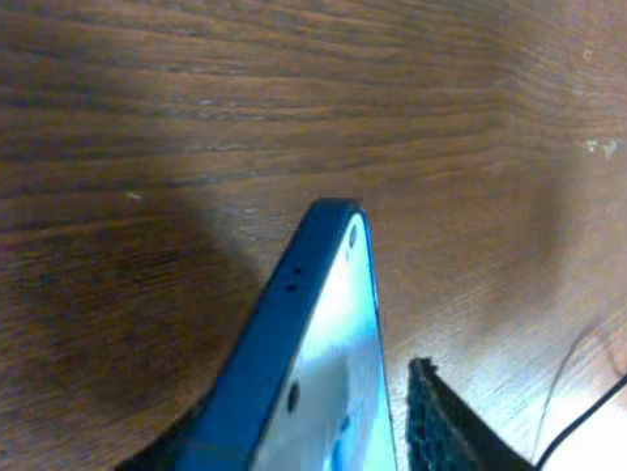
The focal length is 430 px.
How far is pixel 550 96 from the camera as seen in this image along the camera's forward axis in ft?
0.688

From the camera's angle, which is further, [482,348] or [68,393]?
[482,348]

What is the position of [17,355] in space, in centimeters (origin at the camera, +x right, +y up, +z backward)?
(-5.6, -2.3, -8.4)

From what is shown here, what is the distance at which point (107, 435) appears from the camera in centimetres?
9.7

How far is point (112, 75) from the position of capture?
88 mm

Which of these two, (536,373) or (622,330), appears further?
(622,330)

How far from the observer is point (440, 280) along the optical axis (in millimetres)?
169

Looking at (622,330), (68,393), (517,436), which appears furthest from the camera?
(622,330)

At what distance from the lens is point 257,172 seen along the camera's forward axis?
0.111 meters

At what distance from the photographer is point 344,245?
3.19 inches

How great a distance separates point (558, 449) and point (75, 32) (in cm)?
35.6

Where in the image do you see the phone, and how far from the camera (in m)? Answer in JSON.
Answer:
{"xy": [315, 353], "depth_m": 0.069}

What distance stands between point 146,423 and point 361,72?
0.111 metres

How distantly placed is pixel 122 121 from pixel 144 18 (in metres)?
0.022

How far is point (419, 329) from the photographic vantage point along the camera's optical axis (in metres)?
0.164

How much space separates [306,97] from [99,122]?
5.3 centimetres

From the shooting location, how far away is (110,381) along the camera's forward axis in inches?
3.76

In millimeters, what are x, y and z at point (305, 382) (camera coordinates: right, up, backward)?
(-1, -23, -65)
